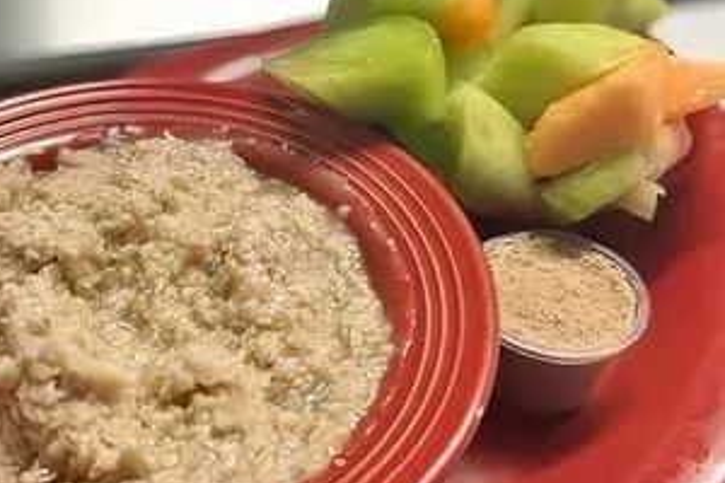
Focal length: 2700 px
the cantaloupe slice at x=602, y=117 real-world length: 4.3 cm.
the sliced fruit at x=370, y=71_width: 2.7 cm.
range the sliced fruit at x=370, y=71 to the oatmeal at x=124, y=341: 10.1 cm.
